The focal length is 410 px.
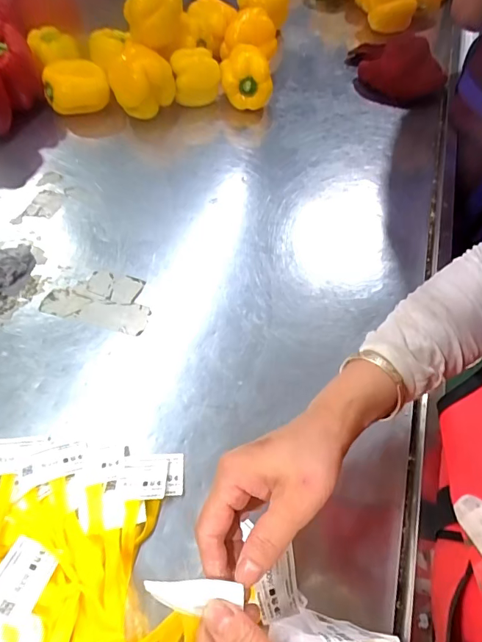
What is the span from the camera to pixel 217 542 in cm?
25.6

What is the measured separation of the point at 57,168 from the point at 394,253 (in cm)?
50.3

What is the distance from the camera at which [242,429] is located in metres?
0.434

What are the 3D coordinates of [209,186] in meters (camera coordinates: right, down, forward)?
(-0.046, -0.199, 0.605)

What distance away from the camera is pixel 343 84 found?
76.5 centimetres

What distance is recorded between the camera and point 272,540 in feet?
0.798

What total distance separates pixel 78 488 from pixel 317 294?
34.4cm

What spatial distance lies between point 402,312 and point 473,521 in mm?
166

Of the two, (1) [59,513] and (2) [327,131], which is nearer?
(1) [59,513]

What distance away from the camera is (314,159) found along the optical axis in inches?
25.57

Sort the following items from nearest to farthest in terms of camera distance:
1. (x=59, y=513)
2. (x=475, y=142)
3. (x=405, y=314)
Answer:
(x=405, y=314) → (x=59, y=513) → (x=475, y=142)

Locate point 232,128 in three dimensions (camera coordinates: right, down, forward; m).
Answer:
(-0.014, -0.320, 0.680)

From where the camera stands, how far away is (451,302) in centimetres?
33.2

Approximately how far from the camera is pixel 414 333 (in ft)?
1.054

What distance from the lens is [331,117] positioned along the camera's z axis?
0.705m

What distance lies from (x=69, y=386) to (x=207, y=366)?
0.151m

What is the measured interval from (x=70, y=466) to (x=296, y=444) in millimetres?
235

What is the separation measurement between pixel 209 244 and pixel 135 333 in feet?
0.532

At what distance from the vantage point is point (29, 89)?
0.624 metres

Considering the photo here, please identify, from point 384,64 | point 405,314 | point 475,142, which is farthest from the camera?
point 384,64

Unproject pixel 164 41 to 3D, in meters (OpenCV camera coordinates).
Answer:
(-0.126, -0.458, 0.672)

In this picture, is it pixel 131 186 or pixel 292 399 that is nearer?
pixel 292 399

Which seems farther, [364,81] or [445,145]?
[364,81]
